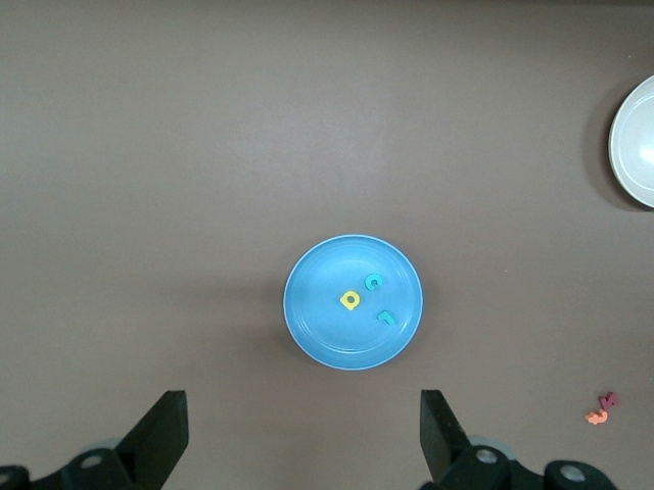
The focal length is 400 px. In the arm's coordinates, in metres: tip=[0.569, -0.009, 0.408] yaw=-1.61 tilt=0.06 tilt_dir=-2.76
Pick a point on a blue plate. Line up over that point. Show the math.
Blue plate: pixel (353, 295)
Where the gripper would land: (316, 253)
Error right in the picture ≈ 0.052 m
Error up in the picture ≈ -0.063 m
Picture right, in the arm's axes = (cos(yaw), sin(yaw)) = (cos(-1.61), sin(-1.61)) = (-0.039, -0.999)
Picture up, in the arm's axes = (-sin(yaw), cos(yaw)) = (0.999, -0.039)
Move = error right × picture right + error up × picture up = 0.052 × (-0.039, -0.999) + (-0.063) × (0.999, -0.039) = (-0.065, -0.049) m
Target = tip + move = (0.569, -0.009) + (-0.065, -0.049) = (0.504, -0.058) m
Distance to move = √((-0.065)² + (-0.049)²) = 0.081 m
Lined up to begin with (within 0.02 m)? 0.081 ≥ 0.02, so no
